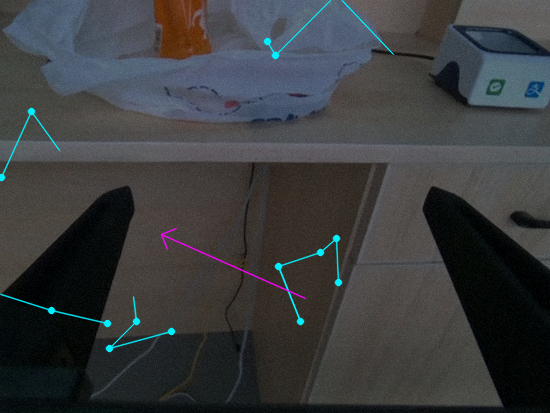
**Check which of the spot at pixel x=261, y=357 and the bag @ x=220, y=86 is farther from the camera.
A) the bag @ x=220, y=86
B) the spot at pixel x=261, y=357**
B

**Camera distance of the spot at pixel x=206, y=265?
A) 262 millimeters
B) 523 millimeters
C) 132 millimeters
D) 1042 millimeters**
D

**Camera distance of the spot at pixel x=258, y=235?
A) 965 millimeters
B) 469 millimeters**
A

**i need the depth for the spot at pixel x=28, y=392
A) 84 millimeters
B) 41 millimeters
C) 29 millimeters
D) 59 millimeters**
D

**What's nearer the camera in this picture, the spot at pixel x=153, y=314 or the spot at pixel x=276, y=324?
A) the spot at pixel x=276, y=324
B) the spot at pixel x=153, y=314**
A

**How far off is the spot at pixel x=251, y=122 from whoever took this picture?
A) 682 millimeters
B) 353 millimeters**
B

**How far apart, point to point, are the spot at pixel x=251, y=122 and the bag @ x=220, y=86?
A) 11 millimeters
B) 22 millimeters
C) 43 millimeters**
C

